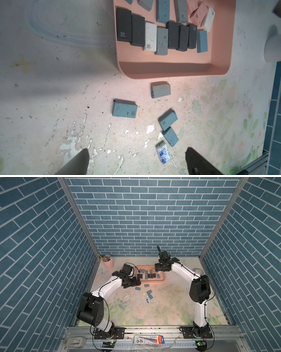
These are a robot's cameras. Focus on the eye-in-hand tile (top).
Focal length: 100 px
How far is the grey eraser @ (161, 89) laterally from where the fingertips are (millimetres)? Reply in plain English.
The lateral offset of the grey eraser @ (161, 89) from the gripper fingertips is 51 millimetres right.
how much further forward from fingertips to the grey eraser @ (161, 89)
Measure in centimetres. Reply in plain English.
The along-axis distance from the fingertips to the grey eraser @ (161, 89) works out to 12.6 centimetres.
